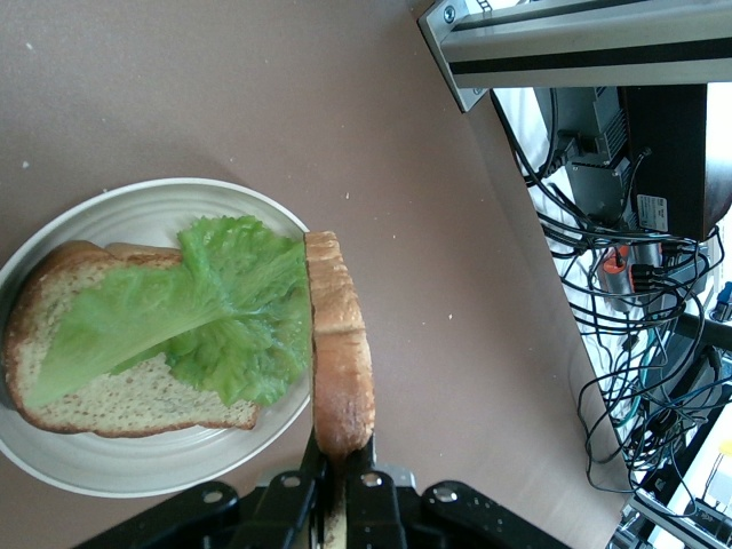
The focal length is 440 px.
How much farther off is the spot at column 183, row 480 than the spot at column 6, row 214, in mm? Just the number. 76
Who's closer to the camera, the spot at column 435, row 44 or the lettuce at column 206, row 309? lettuce at column 206, row 309
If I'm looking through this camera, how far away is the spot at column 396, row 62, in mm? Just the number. 311
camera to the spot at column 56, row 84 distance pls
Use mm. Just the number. 206
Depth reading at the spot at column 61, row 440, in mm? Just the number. 240
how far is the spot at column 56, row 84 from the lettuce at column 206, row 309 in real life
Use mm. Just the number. 126
